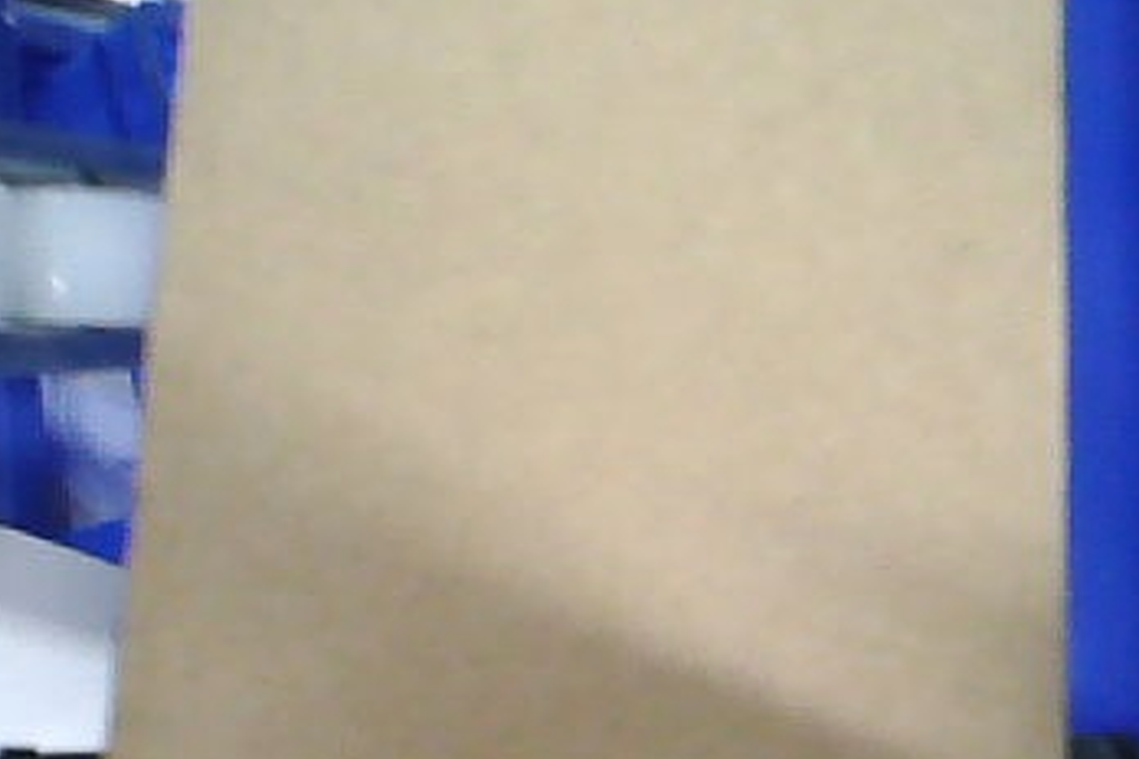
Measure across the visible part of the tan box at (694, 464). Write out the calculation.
Actual size ~ 5.1 cm
Edge pixels: (148, 464), (1065, 464)
Size in the image = 1065 - 148 = 917 px
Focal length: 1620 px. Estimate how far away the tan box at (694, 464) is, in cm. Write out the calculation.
Depth = focal length * actual size / size in the image = 1620 * 5.1 / 917 = 9.0 cm
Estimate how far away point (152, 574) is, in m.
0.090
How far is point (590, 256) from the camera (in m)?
0.089
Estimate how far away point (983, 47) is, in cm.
9.1
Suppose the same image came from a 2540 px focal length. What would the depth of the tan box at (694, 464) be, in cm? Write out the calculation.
Depth = focal length * actual size / size in the image = 2540 * 5.1 / 917 = 14.1 cm
